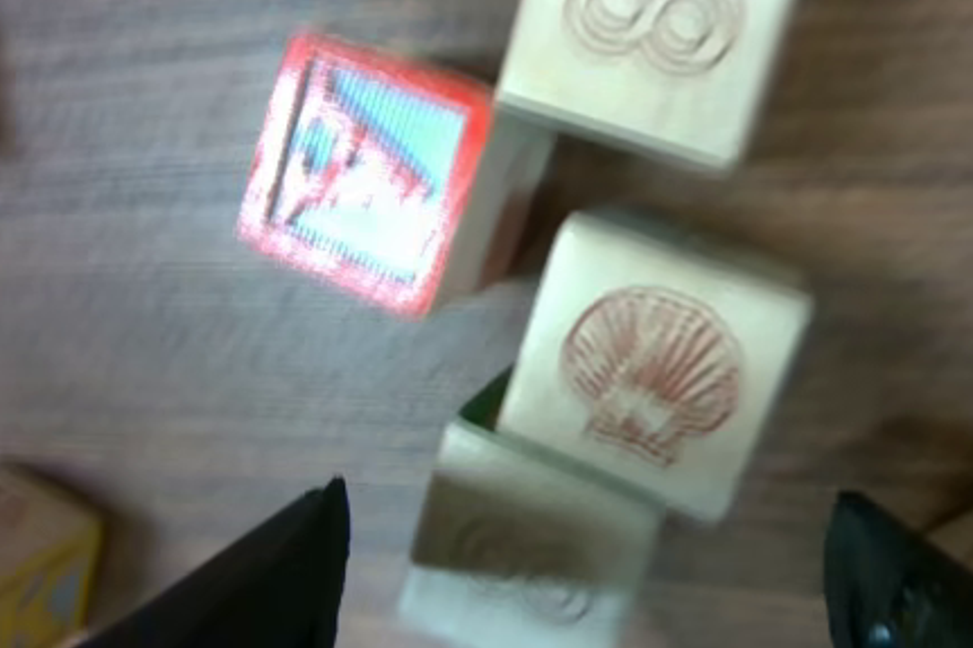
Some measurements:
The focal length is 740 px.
To push the red drawing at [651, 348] aside, should the gripper travel along the left or right part of the frame?
Right

Left or right: which direction should I push the red drawing to close its gap with the photo's centre line?
Left

